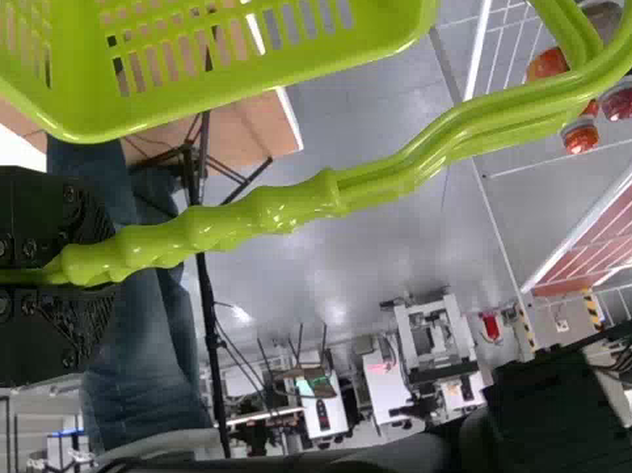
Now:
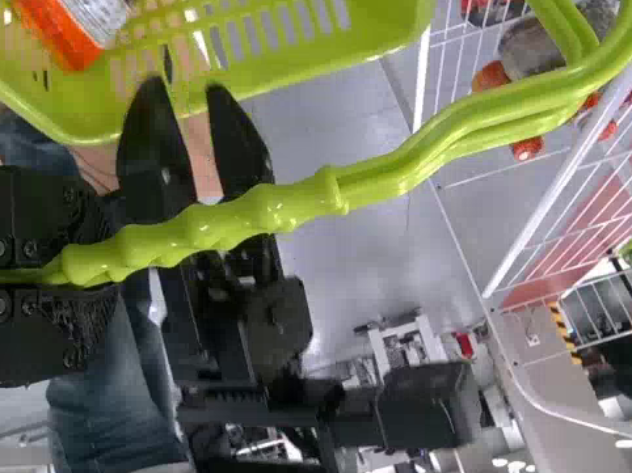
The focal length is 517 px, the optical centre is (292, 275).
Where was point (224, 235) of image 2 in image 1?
moved
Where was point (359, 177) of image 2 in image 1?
moved
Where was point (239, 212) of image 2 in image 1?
moved
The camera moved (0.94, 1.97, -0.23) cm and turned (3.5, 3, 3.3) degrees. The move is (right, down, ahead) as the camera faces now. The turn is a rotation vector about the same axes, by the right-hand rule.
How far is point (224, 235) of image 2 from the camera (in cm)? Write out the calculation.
Same point in image 1: it moved, so can't triangulate
Depth ≈ 15.4 cm
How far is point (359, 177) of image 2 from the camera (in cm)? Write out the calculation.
Same point in image 1: it moved, so can't triangulate
Depth ≈ 15.3 cm
